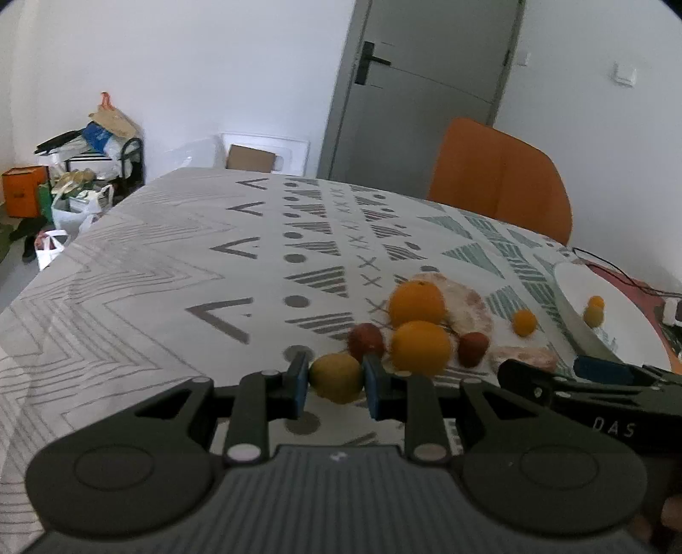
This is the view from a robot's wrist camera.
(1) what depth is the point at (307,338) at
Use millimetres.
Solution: Roughly 204 millimetres.
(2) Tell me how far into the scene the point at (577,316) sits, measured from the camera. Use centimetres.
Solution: Roughly 23.3 centimetres.
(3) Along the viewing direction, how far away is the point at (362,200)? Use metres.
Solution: Roughly 0.419 metres.
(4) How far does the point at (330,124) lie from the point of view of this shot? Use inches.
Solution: Roughly 57.8 inches.
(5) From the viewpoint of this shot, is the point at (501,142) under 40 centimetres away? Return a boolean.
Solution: False
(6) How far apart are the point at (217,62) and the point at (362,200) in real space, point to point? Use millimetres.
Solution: Roughly 1436 millimetres.
